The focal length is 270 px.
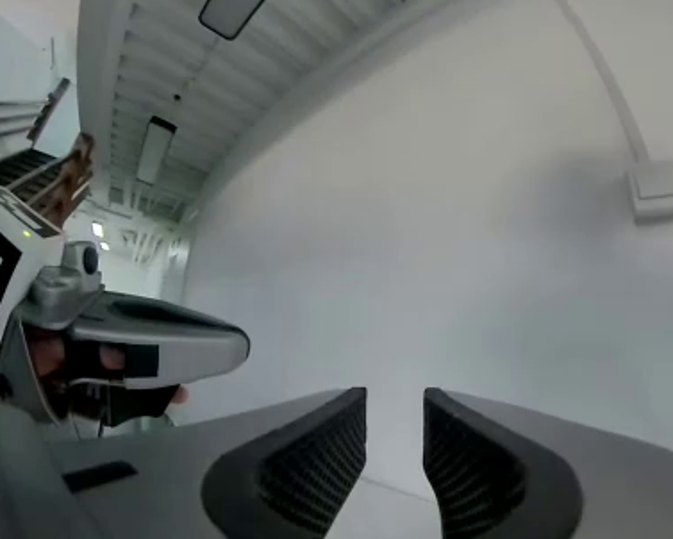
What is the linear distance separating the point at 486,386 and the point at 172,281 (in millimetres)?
3344

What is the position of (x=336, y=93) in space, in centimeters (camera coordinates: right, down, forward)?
(-2.8, -79.0, 110.6)

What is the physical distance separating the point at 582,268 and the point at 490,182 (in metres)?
0.256

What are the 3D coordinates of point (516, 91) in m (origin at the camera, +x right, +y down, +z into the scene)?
(0.394, -0.415, 0.460)

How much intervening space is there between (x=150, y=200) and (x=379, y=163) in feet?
13.355

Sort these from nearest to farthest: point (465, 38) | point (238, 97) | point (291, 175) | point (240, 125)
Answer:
point (465, 38) < point (291, 175) < point (238, 97) < point (240, 125)

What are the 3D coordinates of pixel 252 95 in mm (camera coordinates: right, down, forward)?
(-658, -1247, 1792)

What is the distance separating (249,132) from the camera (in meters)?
2.086

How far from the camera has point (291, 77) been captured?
1.589m

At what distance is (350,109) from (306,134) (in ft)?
1.030

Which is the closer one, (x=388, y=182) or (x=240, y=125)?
(x=388, y=182)

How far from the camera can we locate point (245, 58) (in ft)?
4.795

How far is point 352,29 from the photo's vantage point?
1.179m

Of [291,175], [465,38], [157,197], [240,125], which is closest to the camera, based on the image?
[465,38]

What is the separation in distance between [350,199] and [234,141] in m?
2.088

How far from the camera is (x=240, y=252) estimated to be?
4.890 ft

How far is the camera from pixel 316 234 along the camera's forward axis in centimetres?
93.3

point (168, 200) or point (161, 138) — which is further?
point (168, 200)

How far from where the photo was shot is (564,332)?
332mm

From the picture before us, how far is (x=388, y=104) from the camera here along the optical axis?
800 millimetres

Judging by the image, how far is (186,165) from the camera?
113.78 inches

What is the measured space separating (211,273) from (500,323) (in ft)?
6.021

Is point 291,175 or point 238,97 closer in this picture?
point 291,175
